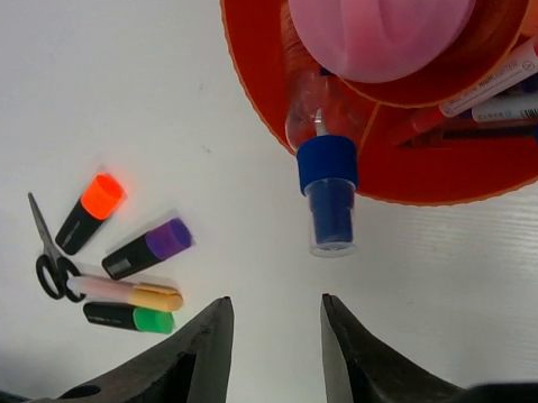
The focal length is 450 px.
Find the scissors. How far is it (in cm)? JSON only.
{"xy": [54, 268], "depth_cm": 44.4}
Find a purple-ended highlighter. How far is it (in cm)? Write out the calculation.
Location: (169, 238)
Opposite edges: (140, 237), (153, 263)
Size in the image = √((153 - 140)² + (263 - 237)²) = 29 px
True size ≈ 2.4 cm
Depth = focal length × true size / size in the image = 450 × 2.4 / 29 = 37.2 cm
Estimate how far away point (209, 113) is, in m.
0.30
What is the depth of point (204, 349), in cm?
9.8
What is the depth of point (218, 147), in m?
0.31
